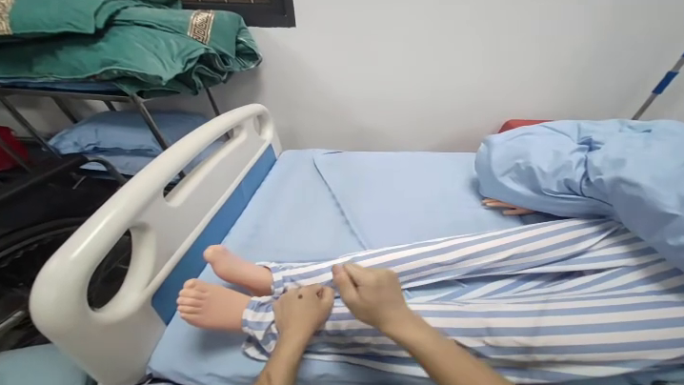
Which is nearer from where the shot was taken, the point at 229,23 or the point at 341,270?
the point at 341,270

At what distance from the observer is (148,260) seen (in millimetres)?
502

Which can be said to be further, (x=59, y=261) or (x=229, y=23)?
(x=229, y=23)

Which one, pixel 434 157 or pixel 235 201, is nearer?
pixel 235 201

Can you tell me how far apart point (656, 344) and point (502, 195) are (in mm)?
482

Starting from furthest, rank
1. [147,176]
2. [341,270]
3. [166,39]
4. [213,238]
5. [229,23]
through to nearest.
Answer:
[229,23] > [166,39] > [213,238] > [147,176] > [341,270]

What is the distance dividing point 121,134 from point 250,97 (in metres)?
0.56

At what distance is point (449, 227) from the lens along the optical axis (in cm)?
74.9

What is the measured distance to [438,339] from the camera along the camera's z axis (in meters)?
0.31

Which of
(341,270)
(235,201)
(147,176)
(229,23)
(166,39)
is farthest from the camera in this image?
(229,23)

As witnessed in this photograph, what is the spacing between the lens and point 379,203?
827 mm

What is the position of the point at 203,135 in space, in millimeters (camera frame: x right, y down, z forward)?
(-281, -153, 645)

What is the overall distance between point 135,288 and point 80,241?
0.448 feet

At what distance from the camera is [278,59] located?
4.288ft

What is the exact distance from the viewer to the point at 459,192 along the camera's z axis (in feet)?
2.87

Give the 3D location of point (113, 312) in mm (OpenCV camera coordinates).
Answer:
(-310, 216, 437)

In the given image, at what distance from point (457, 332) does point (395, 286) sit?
0.568 ft

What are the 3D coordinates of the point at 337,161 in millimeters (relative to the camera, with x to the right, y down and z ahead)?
(-9, -141, 1048)

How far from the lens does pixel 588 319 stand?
0.41m

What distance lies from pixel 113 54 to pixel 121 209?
0.72 meters

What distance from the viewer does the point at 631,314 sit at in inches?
15.95

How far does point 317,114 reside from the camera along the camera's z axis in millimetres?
1451

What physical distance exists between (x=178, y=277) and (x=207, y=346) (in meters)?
0.16
